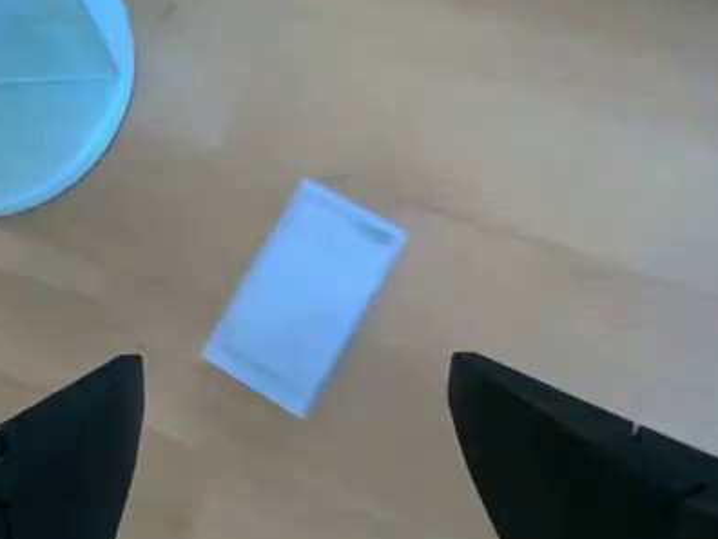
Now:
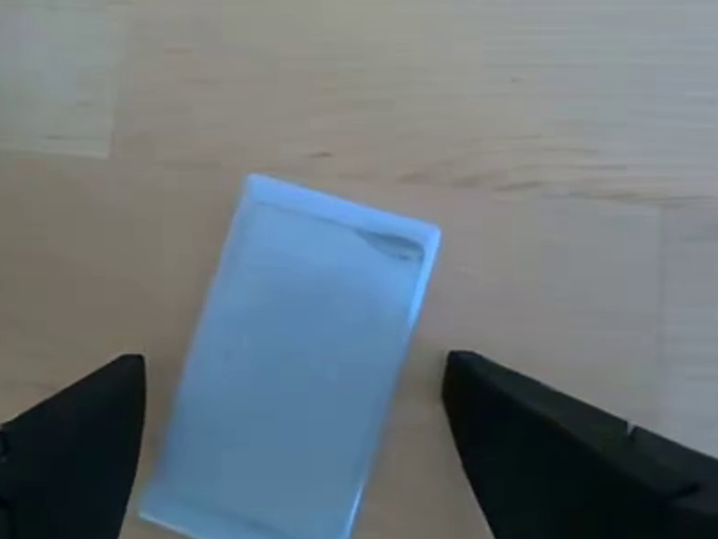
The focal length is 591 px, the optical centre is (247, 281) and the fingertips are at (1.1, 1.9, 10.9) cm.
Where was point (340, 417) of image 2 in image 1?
[328, 326]
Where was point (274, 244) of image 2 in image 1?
[311, 220]
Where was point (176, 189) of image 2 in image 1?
[255, 177]
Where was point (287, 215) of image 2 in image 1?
[318, 206]
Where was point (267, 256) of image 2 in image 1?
[305, 226]
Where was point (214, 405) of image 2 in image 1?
[256, 305]
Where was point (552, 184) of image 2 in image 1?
[482, 220]
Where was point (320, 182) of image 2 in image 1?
[344, 191]
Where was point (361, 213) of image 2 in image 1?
[364, 214]
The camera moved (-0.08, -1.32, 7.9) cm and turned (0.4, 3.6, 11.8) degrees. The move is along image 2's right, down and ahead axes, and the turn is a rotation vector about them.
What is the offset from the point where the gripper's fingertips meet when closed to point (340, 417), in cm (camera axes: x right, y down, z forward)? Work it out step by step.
Same point in image 1: (328, 326)
Lens distortion: small
Without the rotation = (328, 326) rotated by (-0.4, -3.6, -11.8) degrees = (299, 316)
Shift in y = 316 − 417 = -101 px
Pixels from centre = 316 − 281 = 35 px
Depth = (focal length × move down − pixels from centre × move ahead) ÷ shift = (591 × (-1.32) − 35 × 7.9) ÷ (-101) = (-780.12 − 276.5) ÷ (-101) = -1056.62 ÷ (-101) = 10.5 cm
Right of the camera = (x − centre x) × depth ÷ focal length = (340 − 247) × 10.5 ÷ 591 = 1.7 cm
Down from the camera = (y − centre y) × depth ÷ focal length = (417 − 281) × 10.5 ÷ 591 = 2.4 cm
Offset = (right, down, depth) − fingertips = (1.7, 2.4, 10.5) − (1.1, 1.9, 10.9) = (0.6, 0.5, -0.4) cm
Between the fingers? yes
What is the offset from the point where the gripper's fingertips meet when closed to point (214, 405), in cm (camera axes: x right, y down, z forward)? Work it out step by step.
Same point in image 1: (256, 305)
Lens distortion: small
Without the rotation = (256, 305) rotated by (-0.4, -3.6, -11.8) degrees = (224, 311)
Shift in y = 311 − 405 = -94 px
Pixels from centre = 311 − 281 = 30 px
Depth = (focal length × move down − pixels from centre × move ahead) ÷ shift = (591 × (-1.32) − 30 × 7.9) ÷ (-94) = (-780.12 − 237) ÷ (-94) = -1017.12 ÷ (-94) = 10.8 cm
Right of the camera = (x − centre x) × depth ÷ focal length = (214 − 247) × 10.8 ÷ 591 = -0.6 cm
Down from the camera = (y − centre y) × depth ÷ focal length = (405 − 281) × 10.8 ÷ 591 = 2.3 cm
Offset = (right, down, depth) − fingertips = (-0.6, 2.3, 10.8) − (1.1, 1.9, 10.9) = (-1.7, 0.4, -0.1) cm
Between the fingers? yes
